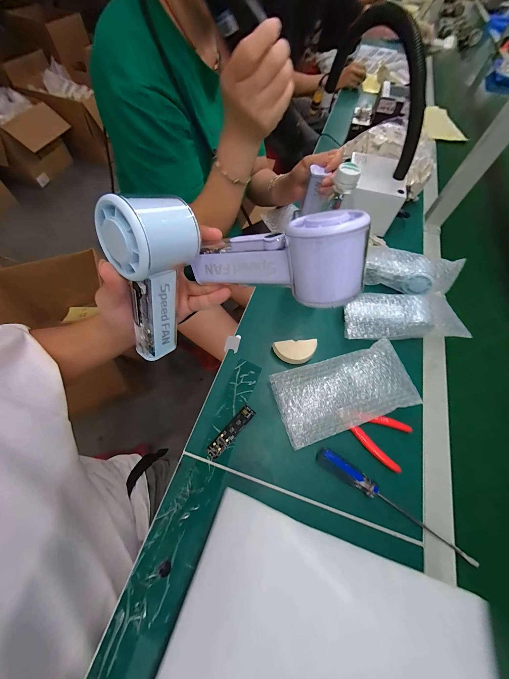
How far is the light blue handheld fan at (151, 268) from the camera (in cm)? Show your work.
Edges: (107, 193), (164, 357)
Physical size parallel to the image plane ≈ 15.7 cm
Size in pixels = √((164 - 107)² + (357 - 193)²) = 174 px
Focal length ≈ 240 px
Distance from the camera = focal length × physical size / size in pixels = 240 × 15.7 / 174 = 21.7 cm
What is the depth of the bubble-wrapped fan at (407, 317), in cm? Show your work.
Edges: (344, 330), (469, 331)
Physical size parallel to the image plane ≈ 22.9 cm
Size in pixels = √((469 - 344)² + (331 - 330)²) = 125 px
Distance from the camera = focal length × physical size / size in pixels = 240 × 22.9 / 125 = 44.0 cm
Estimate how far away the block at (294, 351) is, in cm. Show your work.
Edges: (272, 348), (317, 346)
Physical size parallel to the image plane ≈ 8.0 cm
Size in pixels = √((317 - 272)² + (348 - 346)²) = 45 px
Distance from the camera = focal length × physical size / size in pixels = 240 × 8.0 / 45 = 42.7 cm
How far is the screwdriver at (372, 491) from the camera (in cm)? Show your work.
Edges: (316, 454), (476, 561)
Physical size parallel to the image plane ≈ 26.1 cm
Size in pixels = √((476 - 316)² + (561 - 454)²) = 192 px
Distance from the camera = focal length × physical size / size in pixels = 240 × 26.1 / 192 = 32.6 cm
